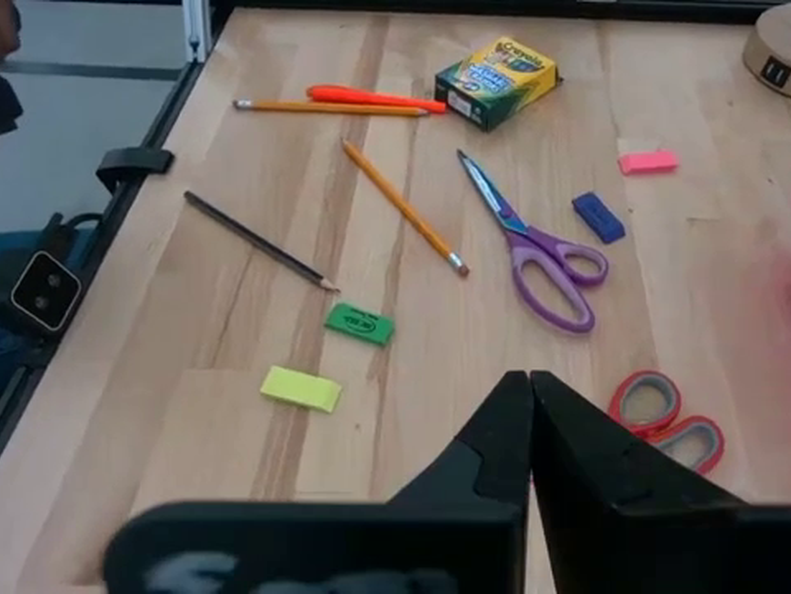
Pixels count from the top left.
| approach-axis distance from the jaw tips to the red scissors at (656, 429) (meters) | 0.19 |
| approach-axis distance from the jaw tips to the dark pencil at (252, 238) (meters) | 0.31 |
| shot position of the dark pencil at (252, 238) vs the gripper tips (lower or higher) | higher |
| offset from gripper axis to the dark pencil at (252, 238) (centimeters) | 18 to the left and 5 down |
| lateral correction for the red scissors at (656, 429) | right |
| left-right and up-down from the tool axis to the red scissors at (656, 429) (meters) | 0.10 to the right and 0.14 down |
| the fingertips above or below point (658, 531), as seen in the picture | above |
